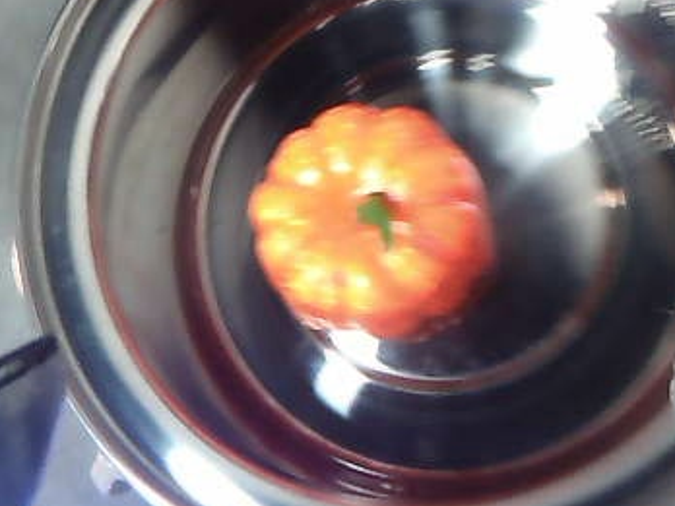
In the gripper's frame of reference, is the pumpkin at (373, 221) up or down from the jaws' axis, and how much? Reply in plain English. It's 1.4 in down.
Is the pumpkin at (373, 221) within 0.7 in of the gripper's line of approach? no
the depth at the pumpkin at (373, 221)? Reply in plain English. 10.8 in from the camera.
